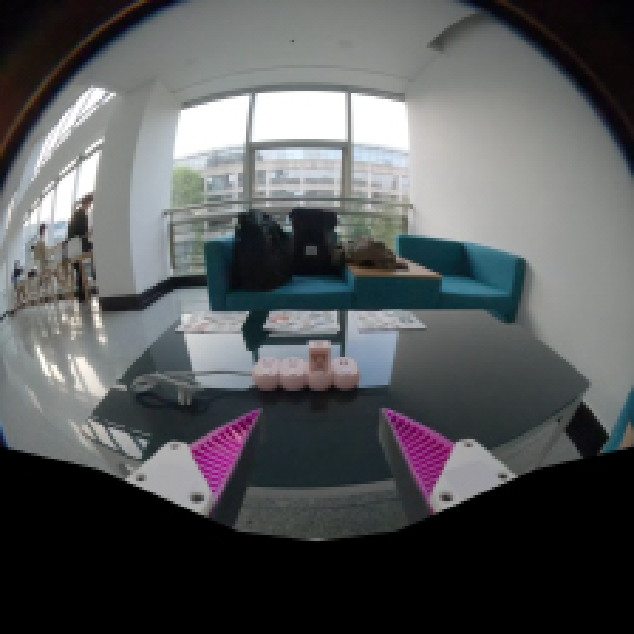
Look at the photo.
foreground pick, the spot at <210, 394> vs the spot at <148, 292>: spot at <210, 394>
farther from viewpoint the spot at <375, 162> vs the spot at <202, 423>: spot at <375, 162>
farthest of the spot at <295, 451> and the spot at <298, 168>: spot at <298, 168>
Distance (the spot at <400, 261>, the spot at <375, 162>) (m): 2.30
